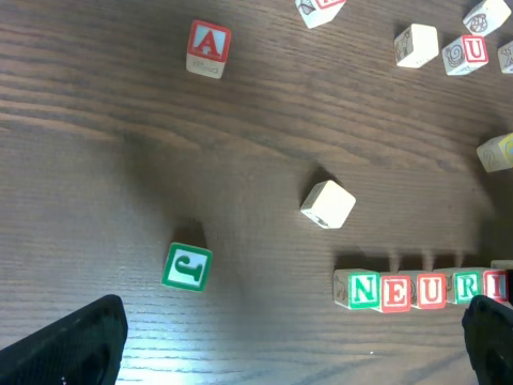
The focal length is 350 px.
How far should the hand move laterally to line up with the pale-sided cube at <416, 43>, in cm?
right: 12.0 cm
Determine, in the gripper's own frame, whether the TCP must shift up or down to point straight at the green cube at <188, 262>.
down
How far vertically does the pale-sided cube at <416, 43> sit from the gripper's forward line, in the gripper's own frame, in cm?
up: 5.5 cm
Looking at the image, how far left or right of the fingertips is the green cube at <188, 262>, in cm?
left: 7.3 cm
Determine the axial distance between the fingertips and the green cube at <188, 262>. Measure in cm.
13.0 cm
